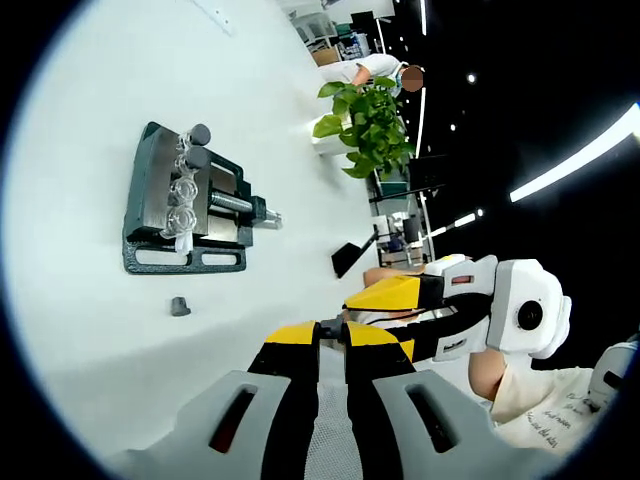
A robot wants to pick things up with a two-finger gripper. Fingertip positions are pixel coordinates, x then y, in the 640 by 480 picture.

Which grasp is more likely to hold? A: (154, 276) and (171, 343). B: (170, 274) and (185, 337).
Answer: B

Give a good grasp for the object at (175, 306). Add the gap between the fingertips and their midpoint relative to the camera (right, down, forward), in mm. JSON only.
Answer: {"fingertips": [[162, 315], [191, 300]], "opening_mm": 36, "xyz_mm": [-131, 65, 141]}

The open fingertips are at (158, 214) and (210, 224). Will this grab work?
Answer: No

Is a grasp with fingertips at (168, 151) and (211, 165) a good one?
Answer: Yes

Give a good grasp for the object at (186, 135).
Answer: [[167, 172], [212, 156]]

